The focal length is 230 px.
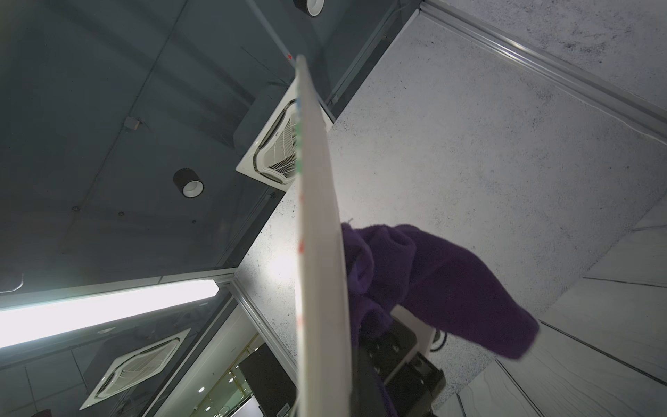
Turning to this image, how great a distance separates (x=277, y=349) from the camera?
2.265 ft

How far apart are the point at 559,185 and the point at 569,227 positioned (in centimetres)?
8.6

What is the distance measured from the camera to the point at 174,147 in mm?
1747

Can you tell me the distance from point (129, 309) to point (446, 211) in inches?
28.93

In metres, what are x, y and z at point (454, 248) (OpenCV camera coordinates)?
(0.086, 0.018, 0.162)

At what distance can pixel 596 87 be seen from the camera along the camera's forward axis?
1.559 ft

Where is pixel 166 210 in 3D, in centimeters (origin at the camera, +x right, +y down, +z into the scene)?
(-140.5, -8.3, 200.4)

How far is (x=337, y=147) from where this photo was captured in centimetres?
65.6

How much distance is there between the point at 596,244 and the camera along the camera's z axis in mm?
481

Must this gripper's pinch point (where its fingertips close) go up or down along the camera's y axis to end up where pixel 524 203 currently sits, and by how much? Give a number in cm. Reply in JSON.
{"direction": "up", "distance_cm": 8.7}

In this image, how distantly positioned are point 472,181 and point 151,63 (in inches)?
70.79

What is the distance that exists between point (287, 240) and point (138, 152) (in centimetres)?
158.0

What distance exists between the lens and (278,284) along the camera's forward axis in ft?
2.324

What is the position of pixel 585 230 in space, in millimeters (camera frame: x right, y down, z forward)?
(535, 17, 487)

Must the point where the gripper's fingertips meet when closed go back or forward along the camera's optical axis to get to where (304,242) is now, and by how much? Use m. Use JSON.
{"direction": "back", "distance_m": 0.033}

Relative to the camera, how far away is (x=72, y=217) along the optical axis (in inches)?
61.42

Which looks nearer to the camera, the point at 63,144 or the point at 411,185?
the point at 411,185

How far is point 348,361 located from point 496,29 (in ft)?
2.428

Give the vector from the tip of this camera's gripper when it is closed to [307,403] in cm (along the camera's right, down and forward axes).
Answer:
(-0.6, -1.4, -4.5)

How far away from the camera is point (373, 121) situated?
2.064 feet

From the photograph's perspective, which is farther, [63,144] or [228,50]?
[228,50]

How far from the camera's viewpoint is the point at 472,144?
0.558 m

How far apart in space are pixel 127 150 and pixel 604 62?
2186mm

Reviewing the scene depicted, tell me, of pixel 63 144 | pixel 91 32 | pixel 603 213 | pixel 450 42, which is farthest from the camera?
pixel 63 144

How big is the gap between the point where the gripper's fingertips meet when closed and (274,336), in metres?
0.691

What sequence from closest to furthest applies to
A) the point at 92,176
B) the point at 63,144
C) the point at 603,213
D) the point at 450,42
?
the point at 603,213 < the point at 450,42 < the point at 63,144 < the point at 92,176

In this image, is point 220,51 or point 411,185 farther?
point 220,51
